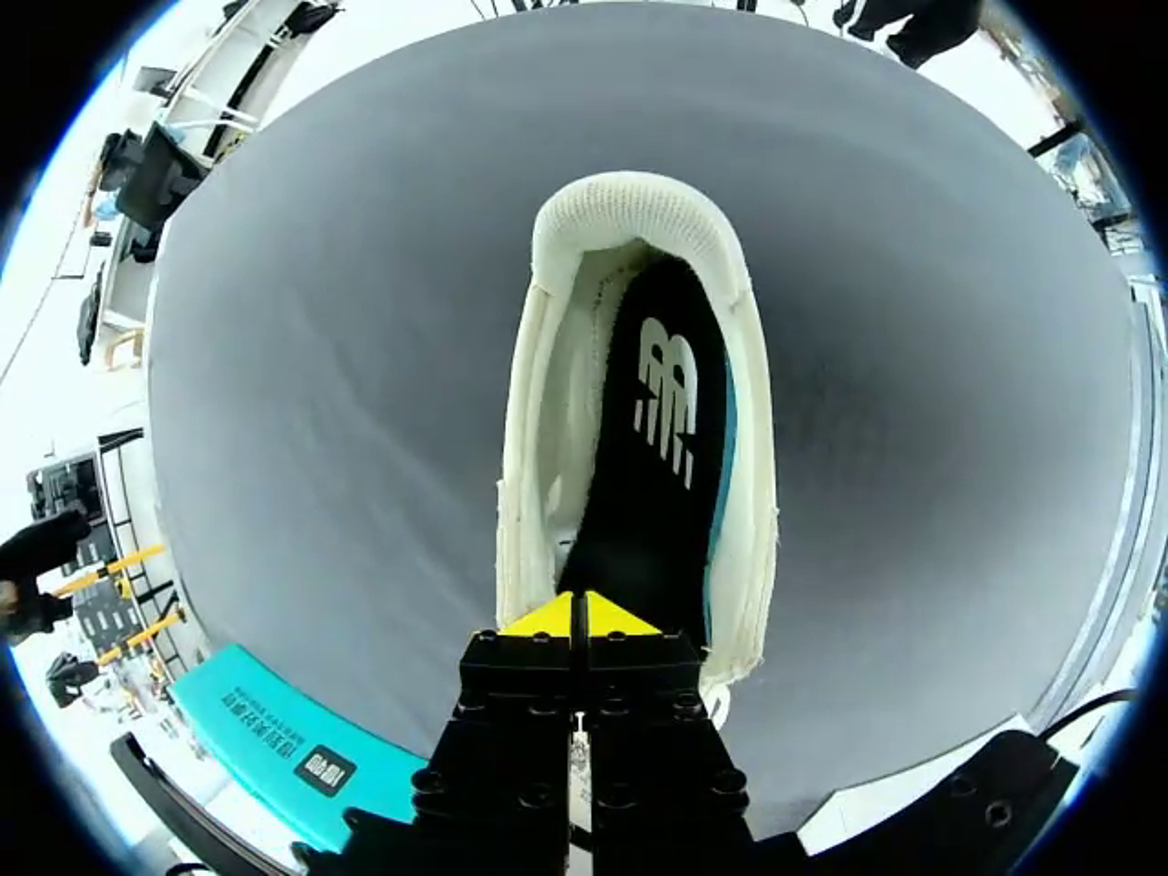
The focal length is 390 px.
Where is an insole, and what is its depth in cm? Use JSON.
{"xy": [643, 552], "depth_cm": 13.5}
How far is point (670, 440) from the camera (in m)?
0.132
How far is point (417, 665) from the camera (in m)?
0.244
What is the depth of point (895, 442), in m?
0.161
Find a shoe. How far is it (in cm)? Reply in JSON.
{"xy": [639, 442], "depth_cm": 13.9}
